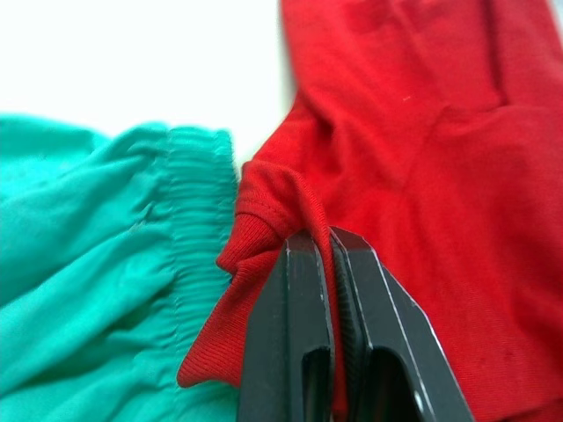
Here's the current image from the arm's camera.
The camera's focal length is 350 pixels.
1. How far is the surface at 321,252 from me, looking through this camera (cm)? Roughly is fine.
8
2. Between the surface at 373,345 and the surface at 338,225, what's the distance (cm)? Roughly is fine.
6
3. How far from the camera would you say the surface at 338,225 is (cm)? Roughly is fine.
11
4. How far away from the viewer does the surface at 27,352 sit (cm)? Roughly is fine.
9
5. How far does the camera sit from the surface at 89,305 (cm)? Roughly is fine.
10
